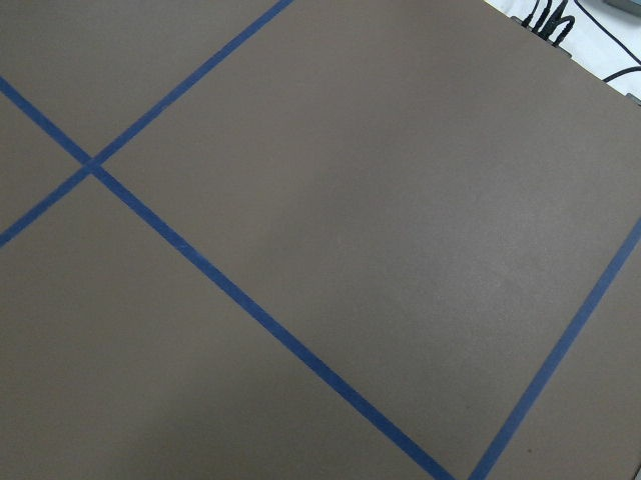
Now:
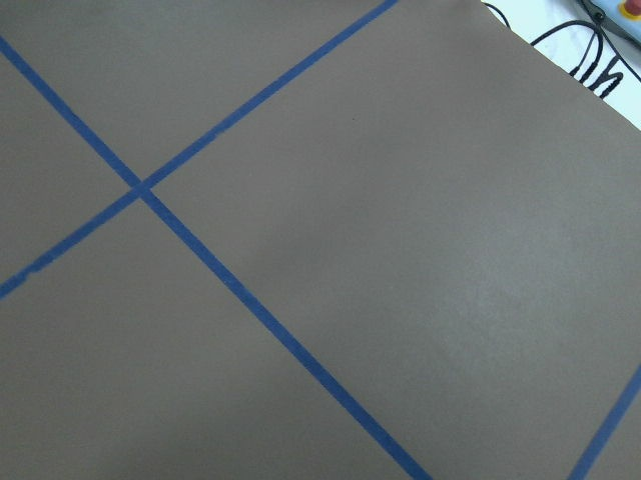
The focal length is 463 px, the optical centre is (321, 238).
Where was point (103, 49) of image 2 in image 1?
[48, 33]
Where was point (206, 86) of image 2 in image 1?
[151, 61]
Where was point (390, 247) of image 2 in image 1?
[338, 204]
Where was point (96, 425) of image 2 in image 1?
[61, 389]
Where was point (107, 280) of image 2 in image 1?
[64, 254]
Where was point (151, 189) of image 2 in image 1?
[102, 165]
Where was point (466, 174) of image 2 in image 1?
[412, 128]
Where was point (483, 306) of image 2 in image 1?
[431, 253]
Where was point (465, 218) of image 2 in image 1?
[412, 170]
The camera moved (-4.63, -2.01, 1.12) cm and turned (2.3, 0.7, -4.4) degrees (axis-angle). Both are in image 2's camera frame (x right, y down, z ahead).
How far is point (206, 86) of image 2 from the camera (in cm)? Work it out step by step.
Same point in image 1: (151, 61)
Lens distortion: small
With the camera's turn undone = (151, 61) rotated by (-2.3, -0.7, 4.4) degrees = (160, 69)
Disparity in x = 160 − 206 = -46 px
Pixels from centre = 160 − 321 = -161 px
Depth = (focal length × move right − pixels from centre × move ahead) ÷ disparity = (463 × (-4.63) − (-161) × 1.12) ÷ (-46) = (-2143.69 − (-180.32)) ÷ (-46) = -1963.37 ÷ (-46) = 42.7 cm
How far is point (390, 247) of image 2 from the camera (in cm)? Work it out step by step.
Same point in image 1: (338, 204)
Lens distortion: small
With the camera's turn undone = (338, 204) rotated by (-2.3, -0.7, 4.4) degrees = (334, 224)
Disparity in x = 334 − 390 = -56 px
Pixels from centre = 334 − 321 = 13 px
Depth = (focal length × move right − pixels from centre × move ahead) ÷ disparity = (463 × (-4.63) − 13 × 1.12) ÷ (-56) = (-2143.69 − 14.56) ÷ (-56) = -2158.25 ÷ (-56) = 38.5 cm
